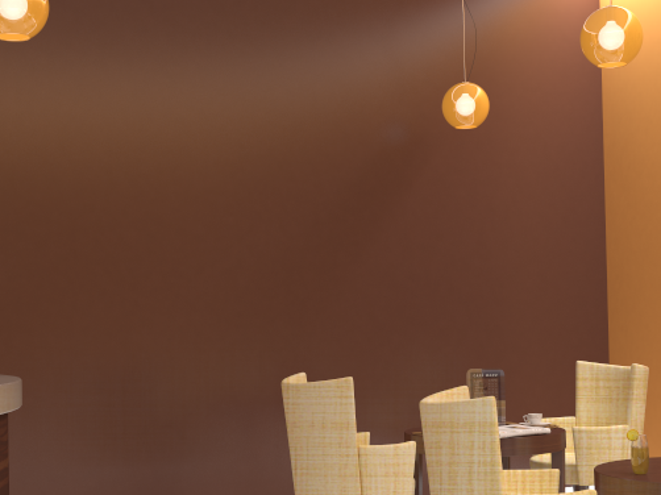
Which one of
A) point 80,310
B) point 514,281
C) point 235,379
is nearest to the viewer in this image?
point 80,310

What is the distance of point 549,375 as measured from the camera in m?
8.10

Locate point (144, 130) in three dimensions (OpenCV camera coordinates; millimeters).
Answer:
(-1127, -703, 7104)

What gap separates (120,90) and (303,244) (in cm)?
151

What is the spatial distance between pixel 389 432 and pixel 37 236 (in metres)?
2.63

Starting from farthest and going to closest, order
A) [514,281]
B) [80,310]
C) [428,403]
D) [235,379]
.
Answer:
[514,281]
[235,379]
[80,310]
[428,403]

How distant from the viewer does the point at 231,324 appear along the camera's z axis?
23.9 ft

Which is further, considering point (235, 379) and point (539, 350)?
point (539, 350)

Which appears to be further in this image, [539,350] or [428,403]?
[539,350]

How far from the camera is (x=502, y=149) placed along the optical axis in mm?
8105

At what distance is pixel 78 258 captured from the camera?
682 cm

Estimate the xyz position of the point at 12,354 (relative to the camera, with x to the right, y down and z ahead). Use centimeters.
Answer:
(-179, 60, 655)

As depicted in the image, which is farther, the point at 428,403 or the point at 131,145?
the point at 131,145

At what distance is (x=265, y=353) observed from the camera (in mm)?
7388

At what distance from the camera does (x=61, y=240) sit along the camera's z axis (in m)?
6.77

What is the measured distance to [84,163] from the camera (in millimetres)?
6885

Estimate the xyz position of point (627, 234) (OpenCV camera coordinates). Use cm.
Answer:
(204, -8, 803)

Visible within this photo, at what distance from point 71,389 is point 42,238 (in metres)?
0.88

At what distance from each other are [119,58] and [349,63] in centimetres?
157

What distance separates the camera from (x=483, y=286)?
8.00m

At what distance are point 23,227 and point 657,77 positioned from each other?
4.14 meters

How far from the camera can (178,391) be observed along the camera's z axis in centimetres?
710

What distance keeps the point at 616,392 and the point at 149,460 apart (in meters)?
2.84
